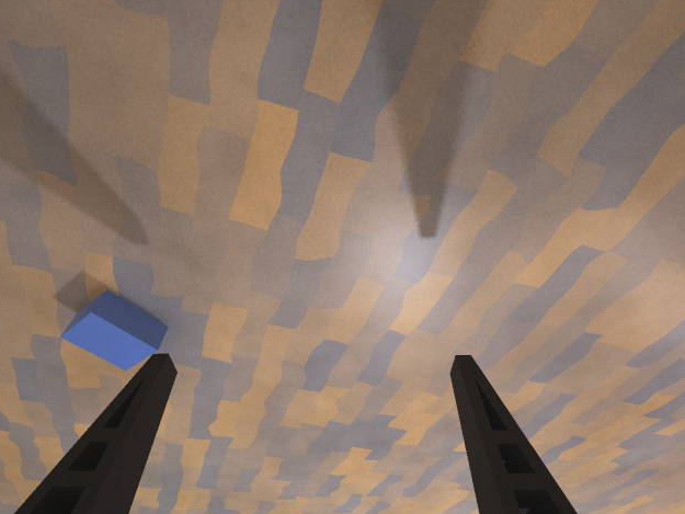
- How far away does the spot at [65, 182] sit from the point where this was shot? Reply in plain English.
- About 4.5 inches.
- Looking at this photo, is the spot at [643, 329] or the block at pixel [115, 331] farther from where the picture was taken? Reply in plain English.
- The more distant is the spot at [643, 329].
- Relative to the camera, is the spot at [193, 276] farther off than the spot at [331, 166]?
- Yes.
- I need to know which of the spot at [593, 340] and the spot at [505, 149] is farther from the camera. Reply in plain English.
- The farther one is the spot at [593, 340].
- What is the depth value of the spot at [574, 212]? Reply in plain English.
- It's 4.9 inches away.
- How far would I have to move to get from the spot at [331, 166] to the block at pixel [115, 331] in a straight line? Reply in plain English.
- 4.0 inches
